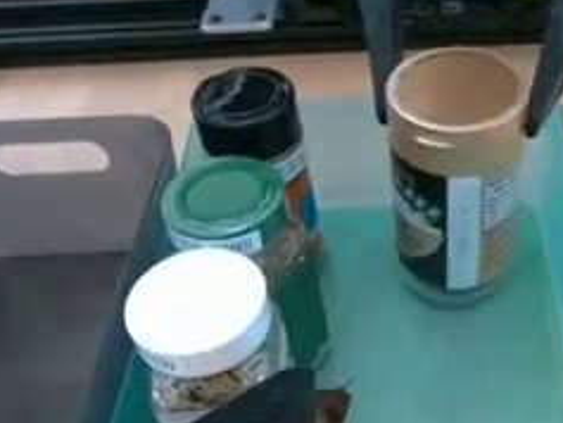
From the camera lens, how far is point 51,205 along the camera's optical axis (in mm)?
421

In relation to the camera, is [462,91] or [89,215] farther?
[89,215]

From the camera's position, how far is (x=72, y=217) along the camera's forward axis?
1.391ft

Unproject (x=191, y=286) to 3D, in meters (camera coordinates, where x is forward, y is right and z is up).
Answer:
(0.255, -0.027, -0.024)

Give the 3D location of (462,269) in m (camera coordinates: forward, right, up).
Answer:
(0.343, 0.082, -0.026)

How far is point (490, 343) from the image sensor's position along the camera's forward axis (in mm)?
346

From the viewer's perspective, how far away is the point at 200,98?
338 mm

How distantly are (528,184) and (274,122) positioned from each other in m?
0.158

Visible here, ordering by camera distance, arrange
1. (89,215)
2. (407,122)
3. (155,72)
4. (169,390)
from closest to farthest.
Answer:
(169,390) < (407,122) < (89,215) < (155,72)

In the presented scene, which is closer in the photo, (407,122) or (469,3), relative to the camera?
(407,122)

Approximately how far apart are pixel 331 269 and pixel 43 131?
5.95 inches

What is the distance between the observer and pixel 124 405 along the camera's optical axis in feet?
0.918

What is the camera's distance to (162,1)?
23.83 inches

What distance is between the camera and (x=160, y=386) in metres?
0.248

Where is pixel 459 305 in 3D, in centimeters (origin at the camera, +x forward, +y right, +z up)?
(36.4, 8.6, -4.6)

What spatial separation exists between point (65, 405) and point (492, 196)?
0.213 metres

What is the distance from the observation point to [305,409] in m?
0.100

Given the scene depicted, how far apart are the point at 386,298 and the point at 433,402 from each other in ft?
0.213

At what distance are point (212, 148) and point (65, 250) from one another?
0.474 feet

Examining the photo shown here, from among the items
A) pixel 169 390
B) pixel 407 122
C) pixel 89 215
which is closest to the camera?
pixel 169 390

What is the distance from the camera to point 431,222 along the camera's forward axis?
0.329 metres

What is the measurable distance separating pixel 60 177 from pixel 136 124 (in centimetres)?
5.3

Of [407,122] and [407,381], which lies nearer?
[407,122]
